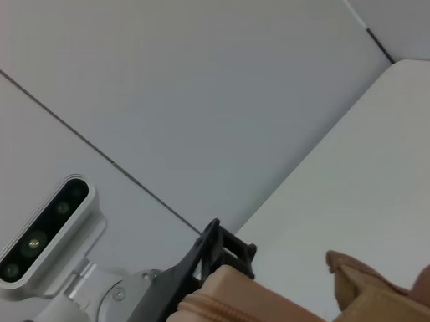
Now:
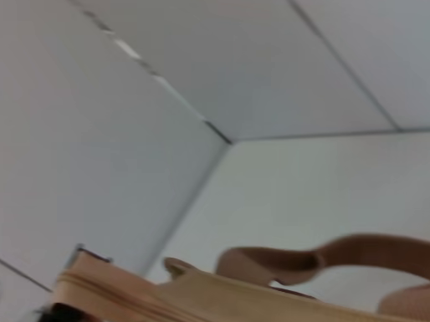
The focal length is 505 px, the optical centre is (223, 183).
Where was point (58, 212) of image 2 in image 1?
[172, 112]
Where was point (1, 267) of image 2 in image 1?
[108, 164]
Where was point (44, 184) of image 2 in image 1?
[160, 78]
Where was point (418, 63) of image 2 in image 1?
out of view
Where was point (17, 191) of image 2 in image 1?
[130, 83]
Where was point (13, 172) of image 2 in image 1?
[128, 60]
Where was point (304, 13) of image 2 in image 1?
out of view
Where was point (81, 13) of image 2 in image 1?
out of view
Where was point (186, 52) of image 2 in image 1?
out of view
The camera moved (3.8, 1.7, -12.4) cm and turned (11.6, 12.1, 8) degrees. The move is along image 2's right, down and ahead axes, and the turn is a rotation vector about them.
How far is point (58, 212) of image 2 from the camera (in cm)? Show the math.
Match in image 1: (172, 112)
Lens distortion: small
With the camera's turn undone = (172, 112) rotated by (-11.6, -12.1, -8) degrees = (58, 230)
Parallax in y = 230 − 212 = 18 px
Pixels from centre = 230 − 183 = 47 px
Depth = (focal length × move down − pixels from centre × move ahead) / parallax = (505 × 1.7 − 47 × (-12.4)) / 18 = (858.5 − (-582.8)) / 18 = 1441.3 / 18 = 80.1 cm
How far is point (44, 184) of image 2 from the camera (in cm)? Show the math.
Match in image 1: (160, 78)
Lens distortion: small
With the camera's turn undone = (160, 78) rotated by (-11.6, -12.1, -8) degrees = (42, 197)
Parallax in y = 197 − 184 = 13 px
Pixels from centre = 197 − 183 = 14 px
Depth = (focal length × move down − pixels from centre × move ahead) / parallax = (505 × 1.7 − 14 × (-12.4)) / 13 = (858.5 − (-173.6)) / 13 = 1032.1 / 13 = 79.4 cm
